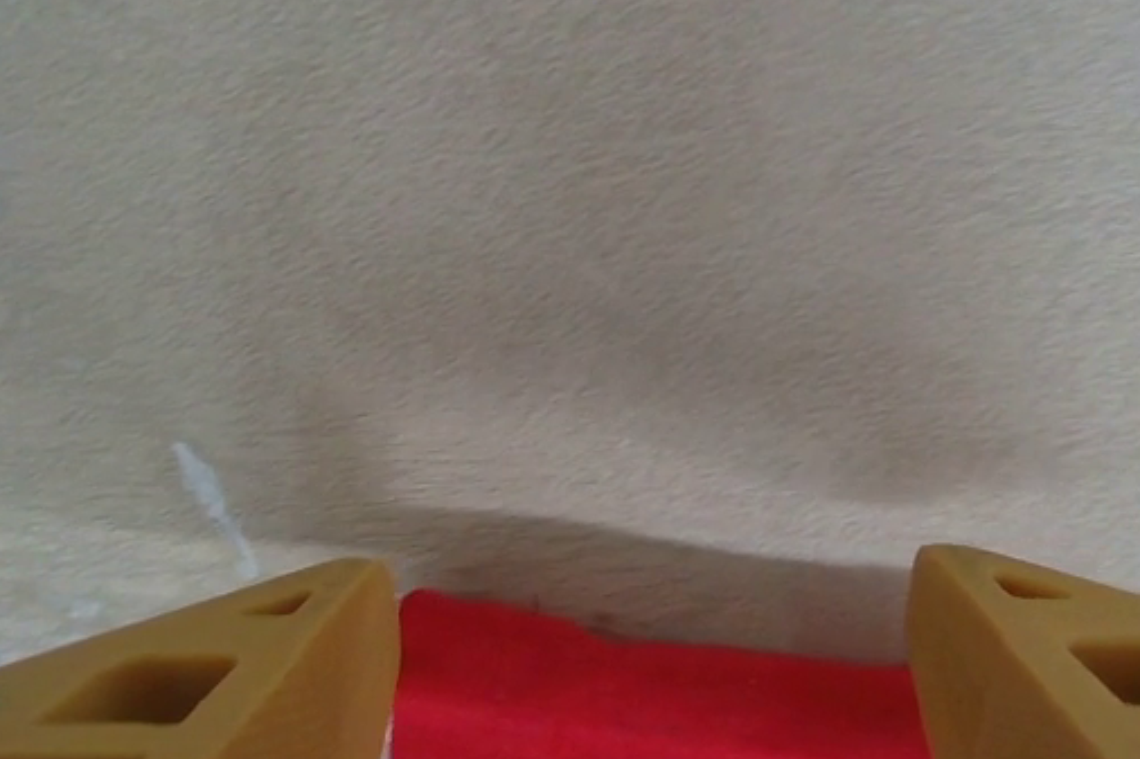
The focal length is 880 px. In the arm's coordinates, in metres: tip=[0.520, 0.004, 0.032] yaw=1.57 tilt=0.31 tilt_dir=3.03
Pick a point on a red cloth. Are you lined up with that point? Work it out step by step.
Red cloth: pixel (528, 715)
Where the gripper would land: (641, 547)
Error right in the picture: about -0.012 m
Error up in the picture: about -0.016 m
Picture right, in the arm's axes = (cos(yaw), sin(yaw)) = (cos(1.57), sin(1.57)) = (0.001, 1.000)
Picture up, in the arm's axes = (-sin(yaw), cos(yaw)) = (-1.000, 0.001)
Move = error right * picture right + error up * picture up = -0.012 * (0.001, 1.000) + (-0.016) * (-1.000, 0.001) = (0.016, -0.012) m
New position = tip + move = (0.520, 0.004) + (0.016, -0.012) = (0.536, -0.008) m
Distance to move = sqrt(0.016^2 + (-0.012)^2) = 0.02000 m
Lined up (within 0.02 m)? 0.02000 >= 0.02, so no
